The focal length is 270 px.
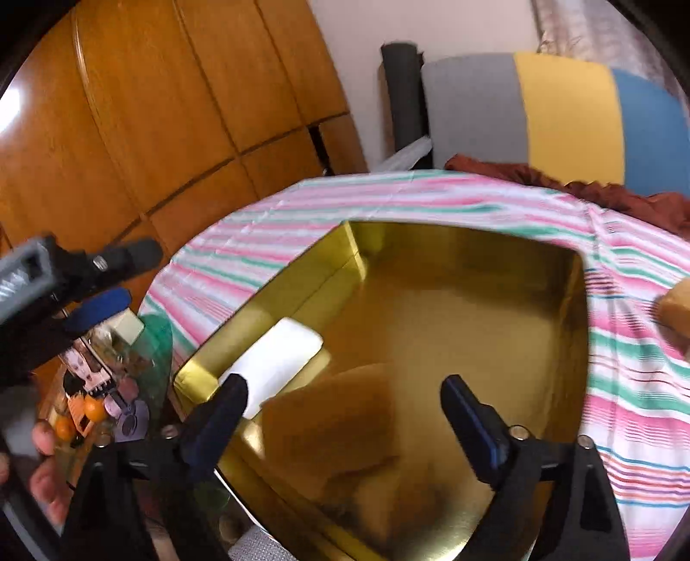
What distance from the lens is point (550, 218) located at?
0.276 meters

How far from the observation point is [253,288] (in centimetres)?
37.2

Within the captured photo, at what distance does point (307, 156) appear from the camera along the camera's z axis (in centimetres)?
102.7

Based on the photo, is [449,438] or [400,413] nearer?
[449,438]

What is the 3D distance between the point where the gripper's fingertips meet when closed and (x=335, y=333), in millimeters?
128

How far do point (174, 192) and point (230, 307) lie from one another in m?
0.561

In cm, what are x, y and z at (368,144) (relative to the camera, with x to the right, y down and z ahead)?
(13.8, -88.6, 130.3)

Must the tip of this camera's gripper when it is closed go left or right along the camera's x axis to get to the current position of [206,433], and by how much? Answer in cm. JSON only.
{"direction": "left", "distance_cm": 4.4}

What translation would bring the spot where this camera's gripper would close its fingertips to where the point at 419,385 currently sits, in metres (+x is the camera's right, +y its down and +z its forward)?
(0.057, 0.027, 0.061)

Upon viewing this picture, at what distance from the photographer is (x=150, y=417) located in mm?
248

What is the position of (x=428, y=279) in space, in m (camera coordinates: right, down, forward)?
(0.090, -0.024, 0.271)

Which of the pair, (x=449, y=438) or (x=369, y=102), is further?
(x=369, y=102)

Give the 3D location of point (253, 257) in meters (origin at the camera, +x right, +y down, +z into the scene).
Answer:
(-0.162, -0.080, 0.453)

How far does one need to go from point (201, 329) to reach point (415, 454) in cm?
31.7

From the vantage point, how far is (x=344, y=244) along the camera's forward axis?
0.332 m

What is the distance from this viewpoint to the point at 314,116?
0.992 metres

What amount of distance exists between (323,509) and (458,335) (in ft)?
0.566

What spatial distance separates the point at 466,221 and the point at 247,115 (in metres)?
0.876

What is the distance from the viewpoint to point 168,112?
0.517 metres

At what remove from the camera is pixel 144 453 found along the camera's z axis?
52 mm

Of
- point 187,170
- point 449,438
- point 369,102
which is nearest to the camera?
point 449,438

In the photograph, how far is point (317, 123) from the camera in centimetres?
102.1

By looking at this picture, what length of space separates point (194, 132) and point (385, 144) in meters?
0.993

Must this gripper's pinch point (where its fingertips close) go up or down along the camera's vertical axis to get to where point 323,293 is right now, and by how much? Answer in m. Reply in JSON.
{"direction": "up", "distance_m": 0.047}

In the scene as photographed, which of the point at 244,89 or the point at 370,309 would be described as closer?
the point at 370,309

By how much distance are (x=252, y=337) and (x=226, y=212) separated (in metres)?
0.708

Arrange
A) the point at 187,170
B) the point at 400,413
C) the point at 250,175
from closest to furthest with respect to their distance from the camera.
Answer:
the point at 400,413, the point at 187,170, the point at 250,175
